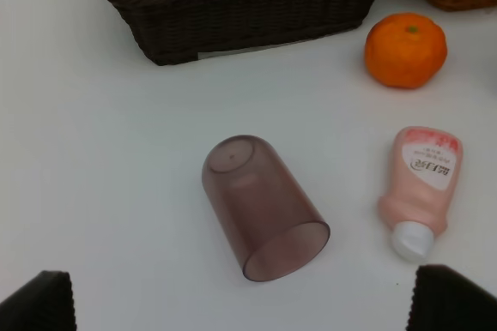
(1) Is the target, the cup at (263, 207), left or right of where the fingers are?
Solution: Right, I think.
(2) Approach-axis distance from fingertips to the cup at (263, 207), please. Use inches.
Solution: 7.5 inches forward.
